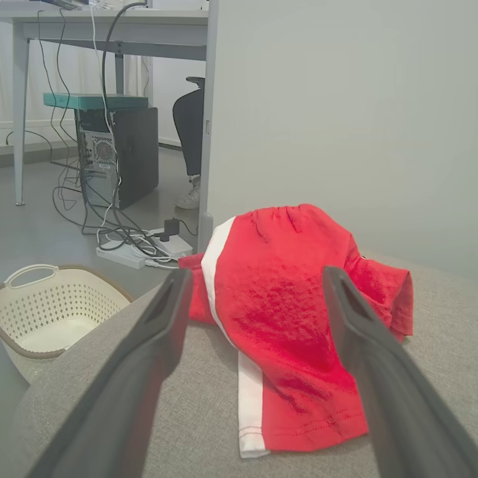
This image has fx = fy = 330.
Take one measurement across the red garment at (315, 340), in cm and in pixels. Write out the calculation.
Physical size ≈ 22.6 cm
Opposite edges: (268, 208), (351, 437)
Size in pixels = √((351 − 268)² + (437 − 208)²) = 244 px
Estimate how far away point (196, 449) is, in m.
0.219
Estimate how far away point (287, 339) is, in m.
0.271
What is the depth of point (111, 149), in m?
1.459
